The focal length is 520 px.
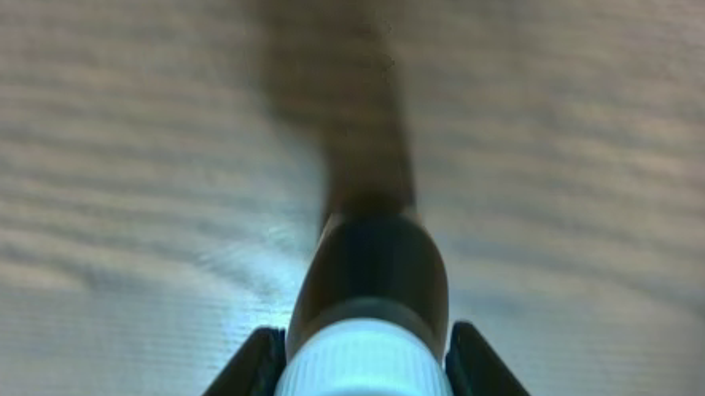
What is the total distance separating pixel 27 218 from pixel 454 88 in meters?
0.16

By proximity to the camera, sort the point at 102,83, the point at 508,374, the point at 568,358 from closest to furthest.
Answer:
the point at 508,374
the point at 102,83
the point at 568,358

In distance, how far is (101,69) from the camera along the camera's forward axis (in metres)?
0.17

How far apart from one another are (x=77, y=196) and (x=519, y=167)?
156mm

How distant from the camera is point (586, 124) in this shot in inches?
7.04

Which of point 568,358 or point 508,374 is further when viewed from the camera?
point 568,358

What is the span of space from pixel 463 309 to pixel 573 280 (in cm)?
4.1

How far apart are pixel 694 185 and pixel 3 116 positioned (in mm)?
243

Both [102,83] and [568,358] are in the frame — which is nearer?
[102,83]

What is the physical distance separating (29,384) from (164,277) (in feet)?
0.22

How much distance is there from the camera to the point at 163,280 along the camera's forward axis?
187mm

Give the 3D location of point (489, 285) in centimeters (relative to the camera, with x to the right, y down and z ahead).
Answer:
(5.0, 3.2, 19.0)

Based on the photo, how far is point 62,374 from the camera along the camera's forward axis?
193 millimetres

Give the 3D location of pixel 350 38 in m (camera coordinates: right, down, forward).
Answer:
(-0.001, -0.054, 0.171)

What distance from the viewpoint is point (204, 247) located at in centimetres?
18.4

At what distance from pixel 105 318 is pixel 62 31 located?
102 millimetres

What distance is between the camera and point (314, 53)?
0.17 m

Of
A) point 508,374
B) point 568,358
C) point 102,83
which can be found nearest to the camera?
point 508,374

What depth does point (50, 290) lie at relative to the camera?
0.612 feet

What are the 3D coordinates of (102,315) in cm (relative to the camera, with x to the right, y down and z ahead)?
(-9.1, 4.3, 18.9)

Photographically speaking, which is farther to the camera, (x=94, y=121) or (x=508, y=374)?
(x=94, y=121)

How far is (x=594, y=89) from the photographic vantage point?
6.94 inches

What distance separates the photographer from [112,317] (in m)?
0.19
